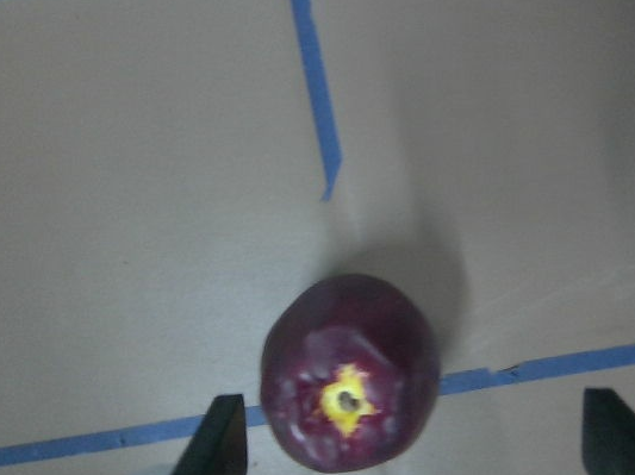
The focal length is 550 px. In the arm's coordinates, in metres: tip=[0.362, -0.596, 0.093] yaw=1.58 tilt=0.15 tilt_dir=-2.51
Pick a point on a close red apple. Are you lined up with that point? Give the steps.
Close red apple: at (349, 361)
Going straight down, the gripper lands at: (412, 359)
Gap right in the image: about -0.023 m
Gap up in the image: about 0.001 m
Image right, in the arm's axes = (cos(yaw), sin(yaw)) = (cos(1.58), sin(1.58)) = (-0.009, 1.000)
Image up, in the arm's axes = (-sin(yaw), cos(yaw)) = (-1.000, -0.009)
Move = gap right * image right + gap up * image up = -0.023 * (-0.009, 1.000) + 0.001 * (-1.000, -0.009) = (-0.001, -0.023) m
Goal = tip + move = (0.362, -0.596) + (-0.001, -0.023) = (0.361, -0.619) m
Distance to move = sqrt((-0.001)^2 + (-0.023)^2) = 0.023 m
Lined up (within 0.02 m)? 0.023 >= 0.02, so no
